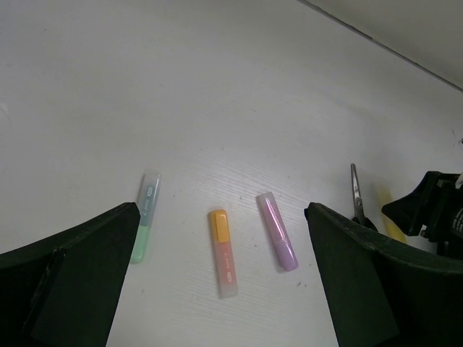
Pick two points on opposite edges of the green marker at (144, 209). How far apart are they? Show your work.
Real span ≈ 12.1 cm
Opposite edges: (133, 262), (153, 171)
Apparent span = √((153 − 133)² + (262 − 171)²) = 93 px
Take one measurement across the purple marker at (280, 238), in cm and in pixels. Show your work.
Real span ≈ 11.5 cm
Opposite edges: (264, 194), (291, 269)
Apparent span = √((291 − 264)² + (269 − 194)²) = 80 px
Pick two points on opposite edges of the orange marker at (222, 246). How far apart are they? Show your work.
Real span ≈ 11.7 cm
Opposite edges: (217, 210), (230, 296)
Apparent span = √((230 − 217)² + (296 − 210)²) = 87 px
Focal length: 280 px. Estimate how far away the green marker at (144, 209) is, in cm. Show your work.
Depth = focal length × real span ÷ apparent span = 280 × 12.1 ÷ 93 = 36.4 cm
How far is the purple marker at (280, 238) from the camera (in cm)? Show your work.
Depth = focal length × real span ÷ apparent span = 280 × 11.5 ÷ 80 = 40.2 cm
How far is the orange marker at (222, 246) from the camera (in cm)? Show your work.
Depth = focal length × real span ÷ apparent span = 280 × 11.7 ÷ 87 = 37.7 cm
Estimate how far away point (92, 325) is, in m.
0.103
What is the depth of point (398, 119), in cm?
56.2
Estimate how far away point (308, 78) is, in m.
0.516
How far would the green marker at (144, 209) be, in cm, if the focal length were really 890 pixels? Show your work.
Depth = focal length × real span ÷ apparent span = 890 × 12.1 ÷ 93 = 115.8 cm
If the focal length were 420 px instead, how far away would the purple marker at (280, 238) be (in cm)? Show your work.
Depth = focal length × real span ÷ apparent span = 420 × 11.5 ÷ 80 = 60.4 cm
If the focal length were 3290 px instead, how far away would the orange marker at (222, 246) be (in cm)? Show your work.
Depth = focal length × real span ÷ apparent span = 3290 × 11.7 ÷ 87 = 442.4 cm
